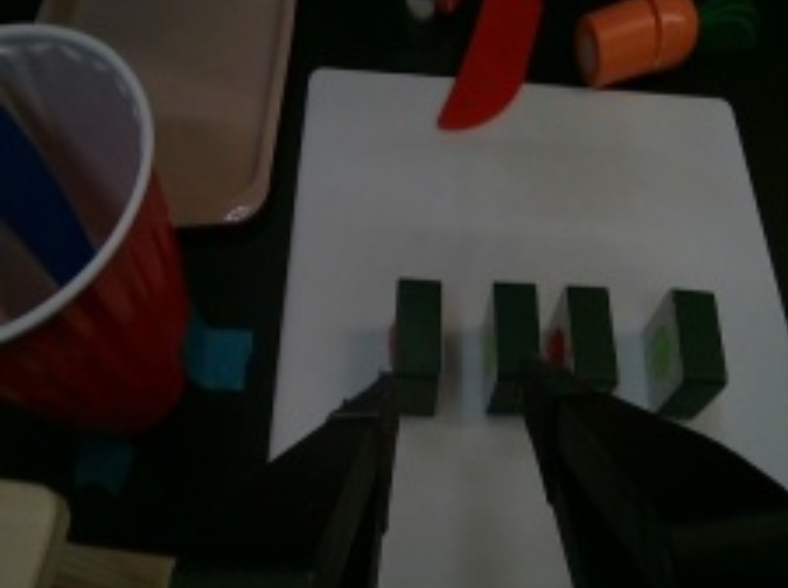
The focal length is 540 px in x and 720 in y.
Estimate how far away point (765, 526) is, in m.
0.072
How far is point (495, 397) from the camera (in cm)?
23.2
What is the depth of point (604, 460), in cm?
9.4
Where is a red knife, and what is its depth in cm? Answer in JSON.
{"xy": [492, 68], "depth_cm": 32.0}
